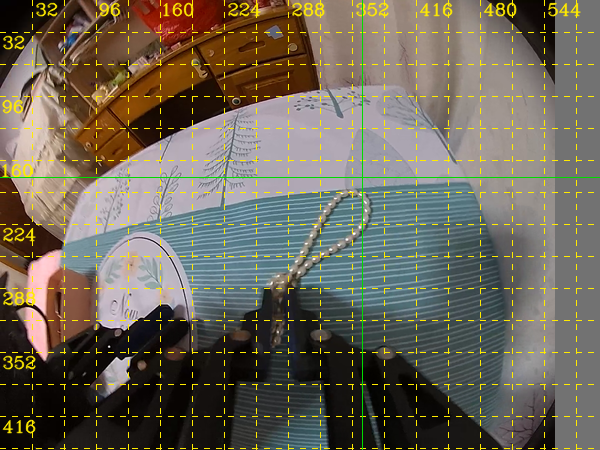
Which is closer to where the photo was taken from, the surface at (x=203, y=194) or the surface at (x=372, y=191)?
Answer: the surface at (x=372, y=191)
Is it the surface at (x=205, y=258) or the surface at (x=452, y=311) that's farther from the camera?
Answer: the surface at (x=205, y=258)
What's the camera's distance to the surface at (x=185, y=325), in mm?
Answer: about 140 millimetres
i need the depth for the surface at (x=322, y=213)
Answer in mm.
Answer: about 147 millimetres
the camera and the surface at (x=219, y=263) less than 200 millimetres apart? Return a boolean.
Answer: true
